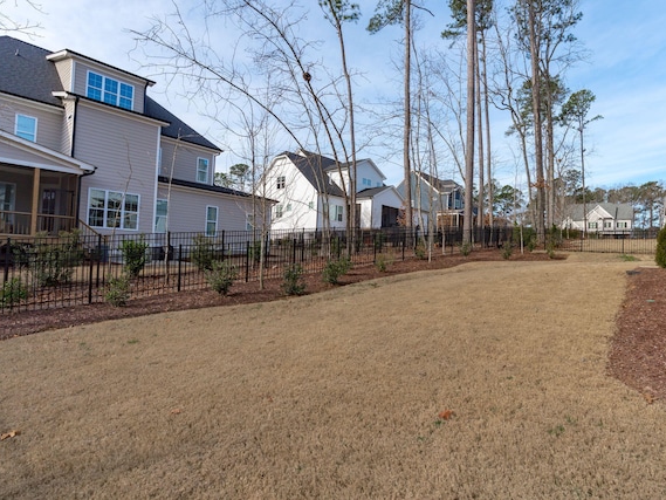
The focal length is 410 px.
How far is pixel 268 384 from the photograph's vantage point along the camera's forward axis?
12.6ft

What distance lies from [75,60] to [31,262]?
1090 centimetres

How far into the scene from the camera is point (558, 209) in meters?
43.4

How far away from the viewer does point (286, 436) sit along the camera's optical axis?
9.61 feet

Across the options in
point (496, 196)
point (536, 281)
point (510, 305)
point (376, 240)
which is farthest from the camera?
point (496, 196)

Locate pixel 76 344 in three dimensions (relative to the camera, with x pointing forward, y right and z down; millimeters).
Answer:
(5349, -3307, 1225)

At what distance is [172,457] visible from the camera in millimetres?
2691

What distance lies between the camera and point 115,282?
7.60 m

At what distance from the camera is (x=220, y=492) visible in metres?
2.31

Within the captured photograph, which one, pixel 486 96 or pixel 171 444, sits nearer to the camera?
pixel 171 444

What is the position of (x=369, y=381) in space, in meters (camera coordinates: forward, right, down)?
(3.86, 0.34, 1.23)

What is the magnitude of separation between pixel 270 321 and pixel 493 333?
10.6 ft

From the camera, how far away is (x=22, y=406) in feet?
11.5

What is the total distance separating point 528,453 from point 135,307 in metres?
6.96

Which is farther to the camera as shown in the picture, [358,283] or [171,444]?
[358,283]

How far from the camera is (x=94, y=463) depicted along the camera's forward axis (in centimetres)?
264

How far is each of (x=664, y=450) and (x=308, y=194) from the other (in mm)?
27359

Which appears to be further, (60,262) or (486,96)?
(486,96)

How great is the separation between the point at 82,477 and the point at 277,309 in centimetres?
484

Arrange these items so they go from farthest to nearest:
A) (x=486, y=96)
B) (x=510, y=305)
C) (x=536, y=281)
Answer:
(x=486, y=96)
(x=536, y=281)
(x=510, y=305)

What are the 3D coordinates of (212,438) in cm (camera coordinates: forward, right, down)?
(291, -85, 133)

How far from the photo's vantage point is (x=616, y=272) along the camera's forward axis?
8.97 metres

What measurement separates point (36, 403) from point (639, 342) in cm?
604
